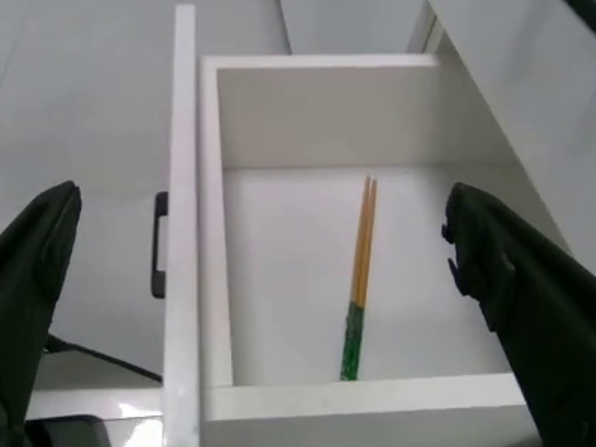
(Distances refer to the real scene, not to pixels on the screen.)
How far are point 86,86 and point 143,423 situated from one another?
915 millimetres

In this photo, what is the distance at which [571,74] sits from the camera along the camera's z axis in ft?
0.99

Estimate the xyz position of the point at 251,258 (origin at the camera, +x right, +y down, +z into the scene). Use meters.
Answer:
(-0.048, 0.035, 0.479)

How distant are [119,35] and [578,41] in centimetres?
123.3

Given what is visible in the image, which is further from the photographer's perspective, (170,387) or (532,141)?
(532,141)

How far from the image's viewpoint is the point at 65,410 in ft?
1.63

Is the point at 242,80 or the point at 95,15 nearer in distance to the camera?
the point at 242,80

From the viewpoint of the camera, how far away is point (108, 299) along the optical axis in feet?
2.69

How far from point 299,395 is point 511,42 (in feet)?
0.91

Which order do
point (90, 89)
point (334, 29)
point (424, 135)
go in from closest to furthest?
point (424, 135)
point (334, 29)
point (90, 89)

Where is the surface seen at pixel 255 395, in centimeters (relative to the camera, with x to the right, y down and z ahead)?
(-2.4, 9.3, 26.4)

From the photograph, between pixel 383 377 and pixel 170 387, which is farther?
pixel 383 377

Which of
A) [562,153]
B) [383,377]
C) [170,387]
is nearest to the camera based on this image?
[170,387]

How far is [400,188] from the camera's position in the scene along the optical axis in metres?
0.55

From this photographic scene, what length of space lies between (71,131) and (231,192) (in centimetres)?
70.3

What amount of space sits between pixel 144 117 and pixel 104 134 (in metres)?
0.10

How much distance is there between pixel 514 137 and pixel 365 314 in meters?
0.20

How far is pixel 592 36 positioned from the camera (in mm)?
286

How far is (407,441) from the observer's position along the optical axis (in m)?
0.34

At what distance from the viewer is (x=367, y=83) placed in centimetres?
47.8

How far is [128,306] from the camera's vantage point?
0.81 m

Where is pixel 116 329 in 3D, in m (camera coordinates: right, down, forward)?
(-0.308, 0.180, 0.789)

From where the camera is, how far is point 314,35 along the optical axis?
0.97 metres
